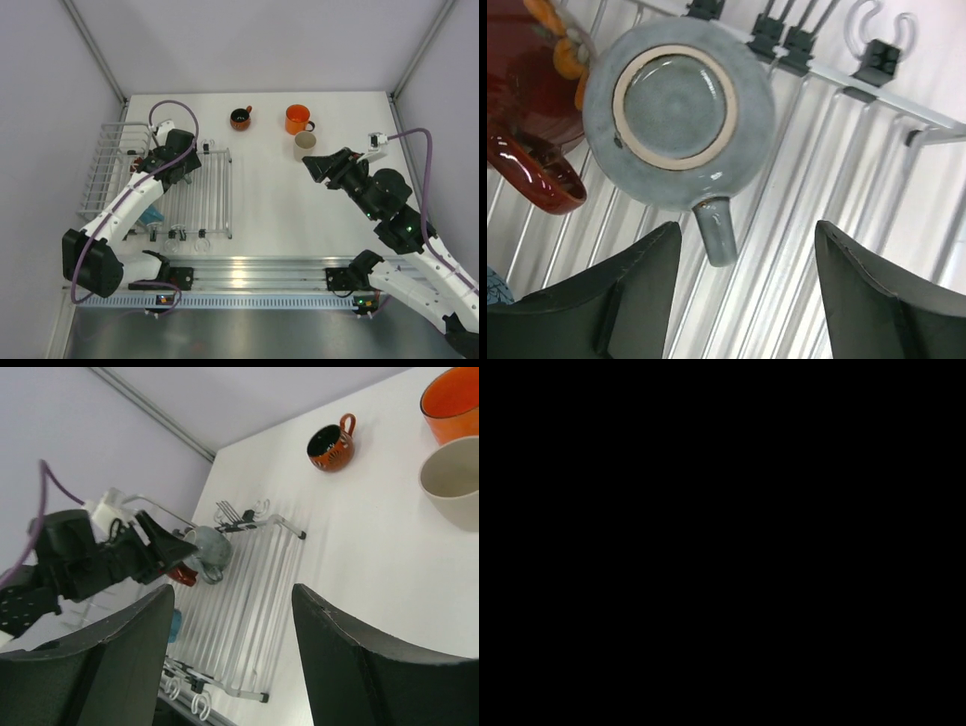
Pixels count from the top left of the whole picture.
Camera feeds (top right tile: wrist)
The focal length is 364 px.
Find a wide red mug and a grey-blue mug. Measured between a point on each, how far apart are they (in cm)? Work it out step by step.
Wide red mug: pixel (498, 82), depth ≈ 15.8 cm
Grey-blue mug: pixel (679, 114), depth ≈ 15.6 cm
Difference in the image plane ≈ 8.2 cm
Depth difference = 15.8 - 15.6 = 0.2 cm
Straight-line distance = √(difference in the image plane² + depth difference²) = √(8.2² + 0.2²) = 8.2 cm
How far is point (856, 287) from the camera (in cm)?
9.1
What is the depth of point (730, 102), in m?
0.156
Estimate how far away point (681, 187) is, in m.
0.163
